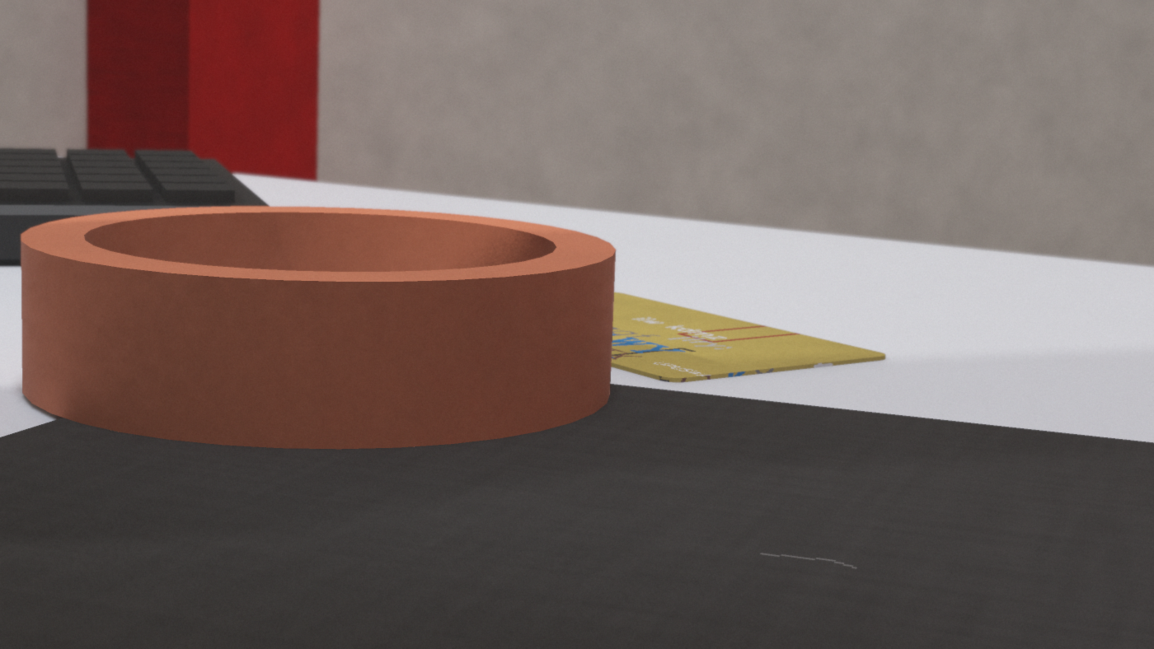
As far as I can tell, the spot at <565, 311> is 298 millimeters from the camera.
Relative to the camera, the spot at <287, 152> sits at a depth of 2321 millimeters.
The spot at <546, 422> lies at a distance from the spot at <108, 195> of about 198 millimeters.
Comparing the spot at <389, 264> and the spot at <579, 410>, the smaller distance from the camera belongs to the spot at <579, 410>.
Seen from the camera, of the spot at <546, 422> and the spot at <812, 29> the further one is the spot at <812, 29>.
The direct distance between the spot at <579, 410> and the spot at <287, 152> works out to 2055 millimeters.
